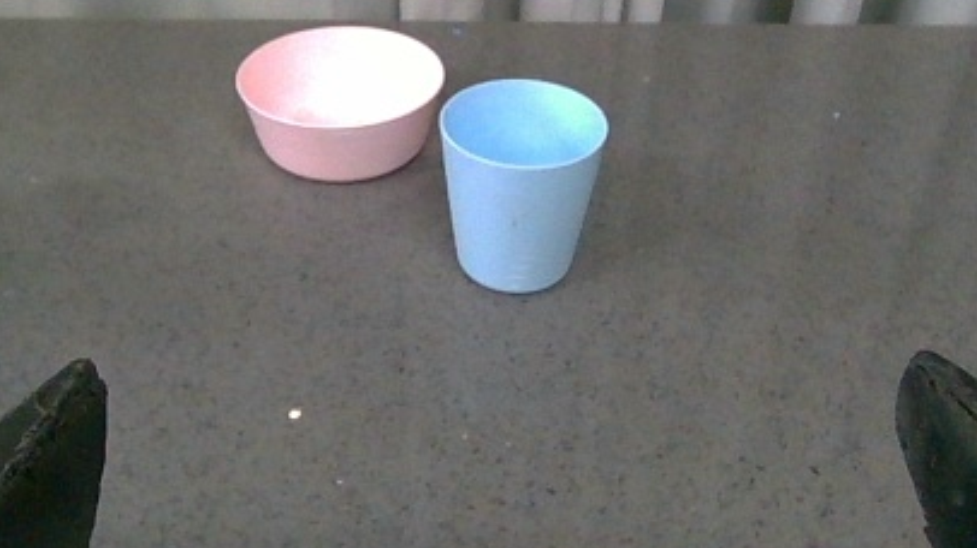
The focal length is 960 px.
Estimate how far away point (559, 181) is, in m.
0.43
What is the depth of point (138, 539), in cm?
35.3
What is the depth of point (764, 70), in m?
0.68
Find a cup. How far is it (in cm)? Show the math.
Location: (523, 143)
Edges: (524, 80), (524, 292)
Size in the image = 292 - 80 = 212 px
Actual size ≈ 10.5 cm
Depth = focal length * actual size / size in the image = 960 * 10.5 / 212 = 47.5 cm
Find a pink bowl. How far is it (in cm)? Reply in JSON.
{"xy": [340, 97], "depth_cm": 61.9}
